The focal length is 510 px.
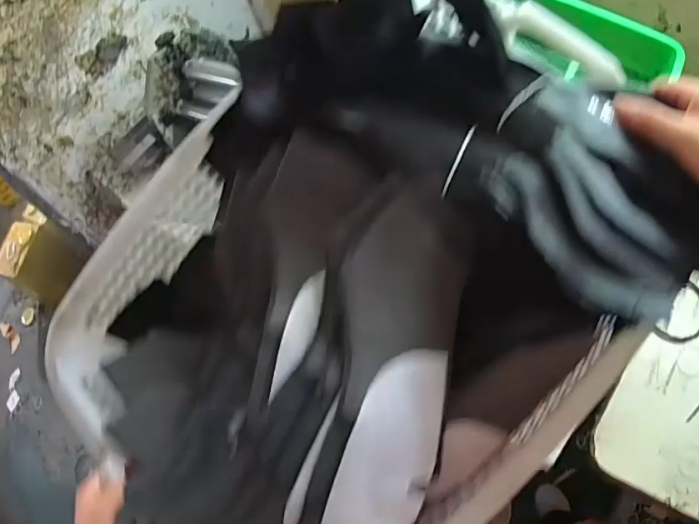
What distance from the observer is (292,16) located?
0.381 m

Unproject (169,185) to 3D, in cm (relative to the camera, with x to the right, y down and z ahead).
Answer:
(-15.0, -6.5, 40.3)

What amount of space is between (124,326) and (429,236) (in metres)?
0.298

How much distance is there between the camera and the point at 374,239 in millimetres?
319

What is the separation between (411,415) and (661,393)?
50.6cm

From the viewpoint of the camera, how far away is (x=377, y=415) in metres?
0.301

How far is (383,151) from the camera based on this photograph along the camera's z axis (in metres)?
0.331

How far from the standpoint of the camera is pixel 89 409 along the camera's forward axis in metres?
0.373

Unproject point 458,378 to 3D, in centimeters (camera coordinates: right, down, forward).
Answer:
(7.1, 7.7, 32.7)

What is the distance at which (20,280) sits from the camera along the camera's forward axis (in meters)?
2.049

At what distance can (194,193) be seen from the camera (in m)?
0.434

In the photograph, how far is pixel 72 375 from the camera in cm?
39.0

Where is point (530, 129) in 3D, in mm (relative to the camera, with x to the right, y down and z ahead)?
(120, -92, 323)

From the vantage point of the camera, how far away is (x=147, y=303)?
1.475 ft
